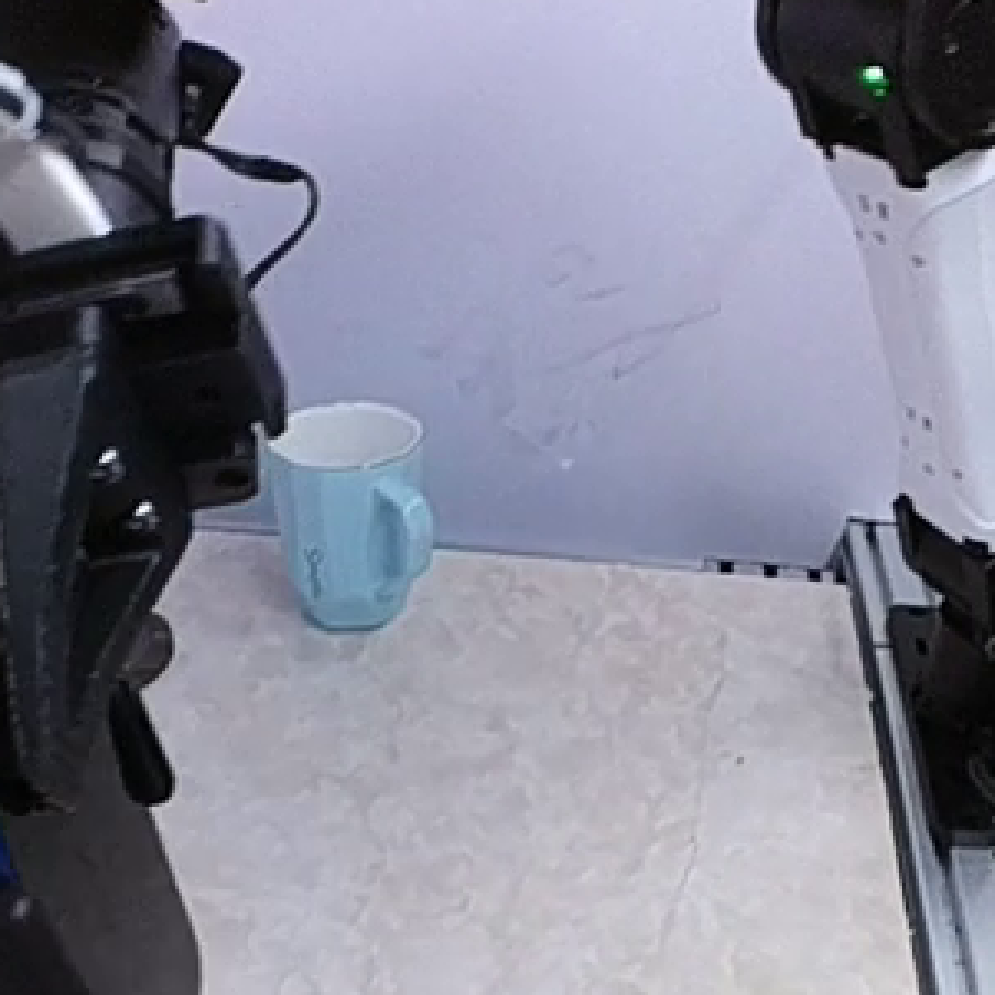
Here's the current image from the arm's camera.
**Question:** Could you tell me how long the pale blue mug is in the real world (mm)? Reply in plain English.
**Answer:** around 128 mm

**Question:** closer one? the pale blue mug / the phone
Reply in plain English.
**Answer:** The phone is nearer the lens.

